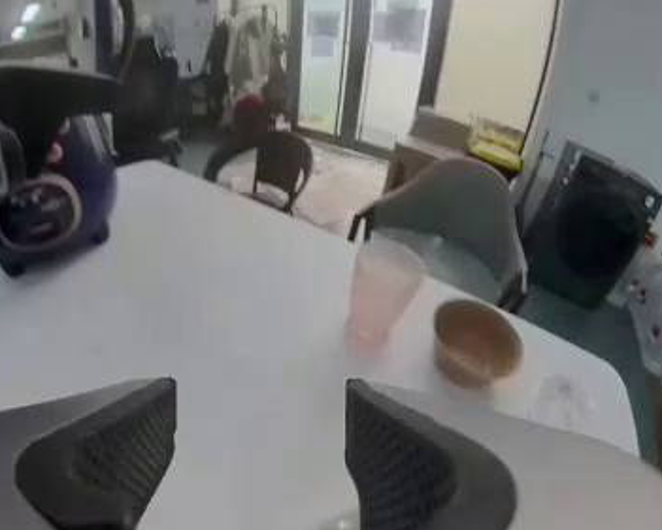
point [370, 300] distance from viewpoint (m): 0.45
nearer the camera, point [242, 4] or point [378, 17]: point [378, 17]
point [374, 185] camera depth (m): 3.54
point [400, 202] depth value (m): 1.26
estimated 3D distance, point [242, 489] to point [242, 4] (m): 6.08
point [334, 351] range from camera (m): 0.47
dist point [378, 17] to point [370, 300] (m): 4.33
point [242, 489] camera range (m): 0.29
